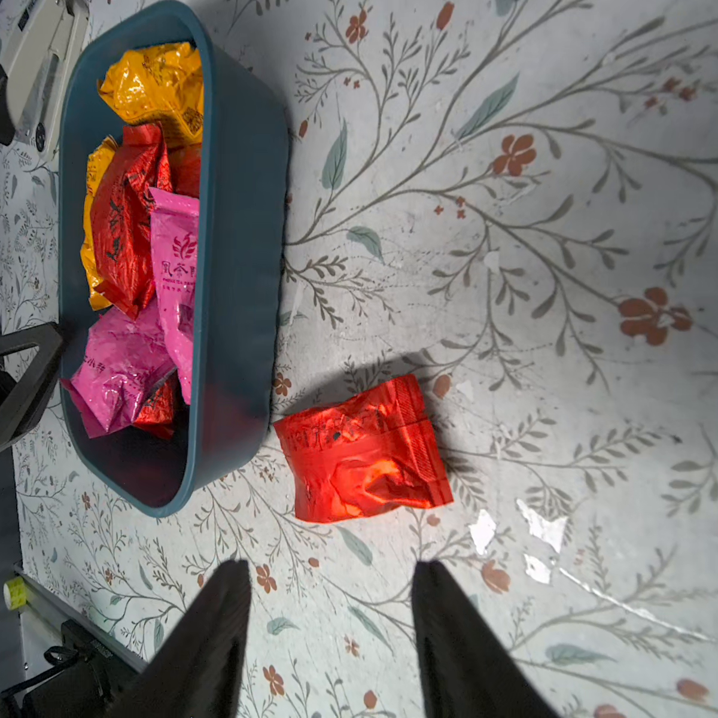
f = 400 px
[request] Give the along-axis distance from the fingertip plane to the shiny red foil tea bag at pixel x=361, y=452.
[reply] The remaining forward travel before the fingers are even with the shiny red foil tea bag at pixel x=361, y=452 is 0.083 meters.
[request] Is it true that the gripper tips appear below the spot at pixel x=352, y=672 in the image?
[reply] No.
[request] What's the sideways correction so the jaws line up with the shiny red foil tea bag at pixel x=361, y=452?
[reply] Measured left/right from the fingertips, the shiny red foil tea bag at pixel x=361, y=452 sits 0.011 meters right.
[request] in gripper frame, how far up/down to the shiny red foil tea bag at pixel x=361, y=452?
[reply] The TCP, moving up or down in the tool frame to center on the shiny red foil tea bag at pixel x=361, y=452, needs to go 0.033 meters down.
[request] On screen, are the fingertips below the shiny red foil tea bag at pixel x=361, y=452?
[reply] Yes.
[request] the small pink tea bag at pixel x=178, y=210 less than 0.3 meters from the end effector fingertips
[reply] Yes.
